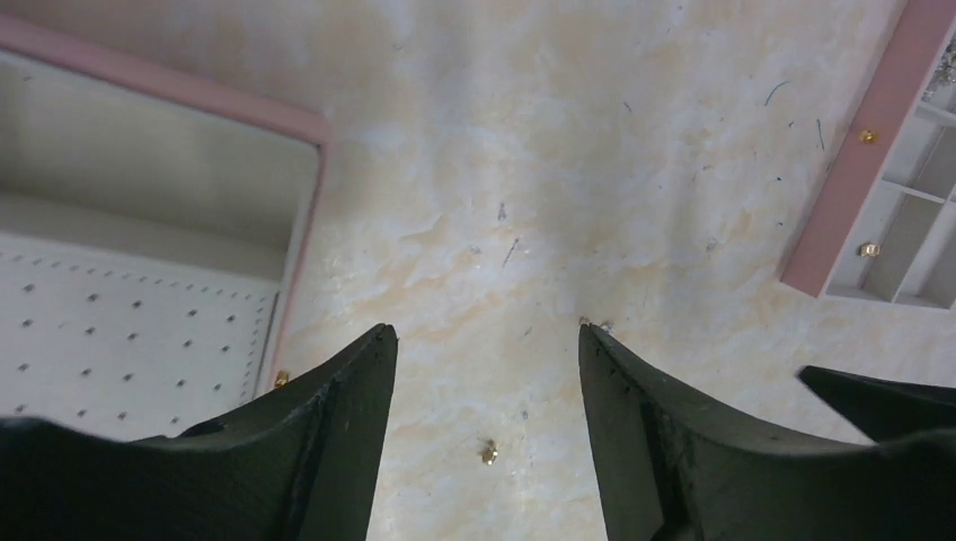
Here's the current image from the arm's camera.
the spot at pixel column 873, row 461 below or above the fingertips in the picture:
Below
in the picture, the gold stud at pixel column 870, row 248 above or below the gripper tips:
Above
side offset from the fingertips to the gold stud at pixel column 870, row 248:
Right 29 cm
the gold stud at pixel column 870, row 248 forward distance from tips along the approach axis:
17 cm
